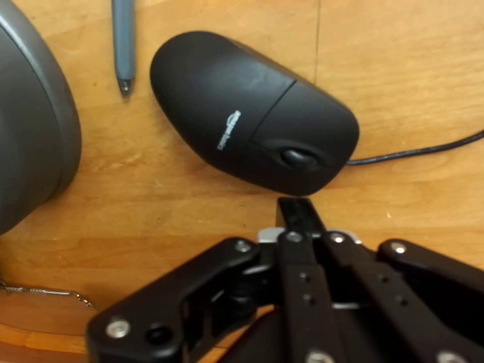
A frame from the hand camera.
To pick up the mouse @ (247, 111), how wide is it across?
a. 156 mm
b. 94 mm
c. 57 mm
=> c
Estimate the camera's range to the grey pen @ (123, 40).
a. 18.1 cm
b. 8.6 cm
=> a
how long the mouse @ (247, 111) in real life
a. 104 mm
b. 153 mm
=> a
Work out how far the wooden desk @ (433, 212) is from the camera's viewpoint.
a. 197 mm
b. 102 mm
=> a
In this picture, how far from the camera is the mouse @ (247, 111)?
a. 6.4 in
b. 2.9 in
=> a
